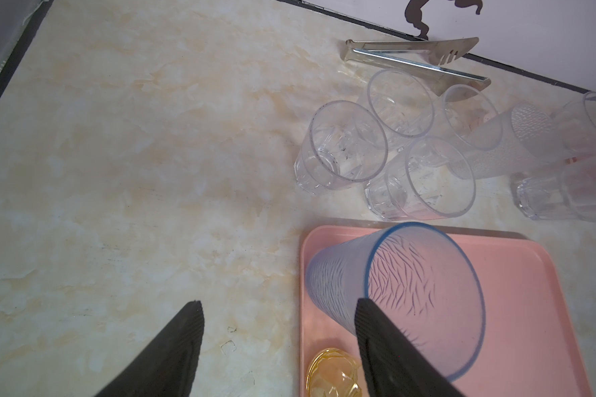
[request] If this picture were projected onto a screen, which side would the frosted tumbler at (405,267) be on for the audience in front: right or left?
[reply] right
[request] If this photo were printed on thin paper and viewed from the front, which side would the frosted tumbler at (405,267) be on, left or right?
[reply] right
